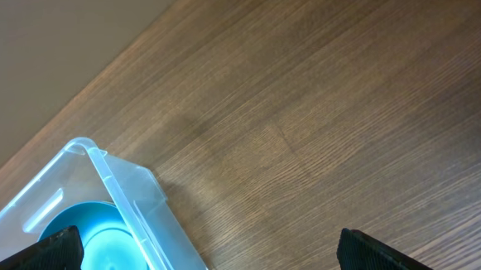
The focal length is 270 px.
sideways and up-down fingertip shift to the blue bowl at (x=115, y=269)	Left by 145 millimetres and down by 250 millimetres.
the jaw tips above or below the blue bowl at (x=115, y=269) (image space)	Above.
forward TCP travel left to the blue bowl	195 millimetres.
